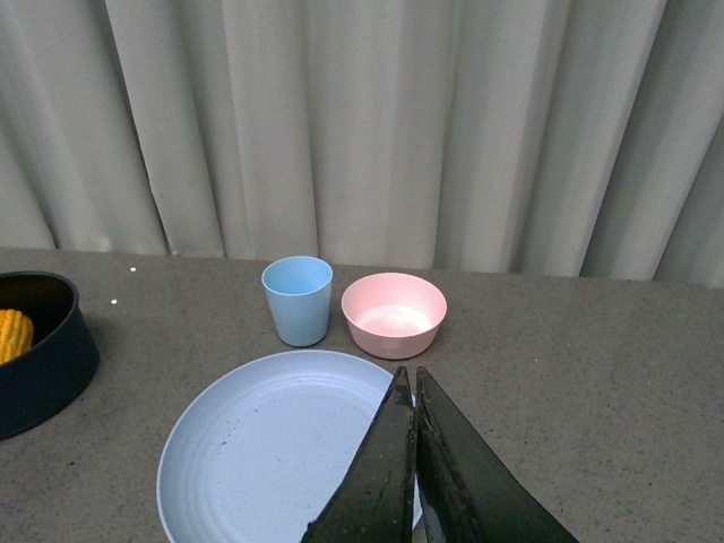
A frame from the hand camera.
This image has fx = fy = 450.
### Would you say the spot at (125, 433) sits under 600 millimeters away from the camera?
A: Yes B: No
A

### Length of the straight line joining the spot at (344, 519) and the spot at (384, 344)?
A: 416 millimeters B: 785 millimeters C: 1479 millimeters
A

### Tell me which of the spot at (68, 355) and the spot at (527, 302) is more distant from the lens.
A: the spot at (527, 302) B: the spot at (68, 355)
A

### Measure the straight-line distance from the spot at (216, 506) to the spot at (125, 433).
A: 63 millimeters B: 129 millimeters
B

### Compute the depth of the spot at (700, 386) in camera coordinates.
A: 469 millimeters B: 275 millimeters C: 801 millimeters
A

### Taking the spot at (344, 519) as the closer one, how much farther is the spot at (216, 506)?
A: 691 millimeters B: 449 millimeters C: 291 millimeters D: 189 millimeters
C

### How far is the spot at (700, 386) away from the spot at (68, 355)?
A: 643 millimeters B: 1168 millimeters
A

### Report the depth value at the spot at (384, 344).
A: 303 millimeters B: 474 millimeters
B

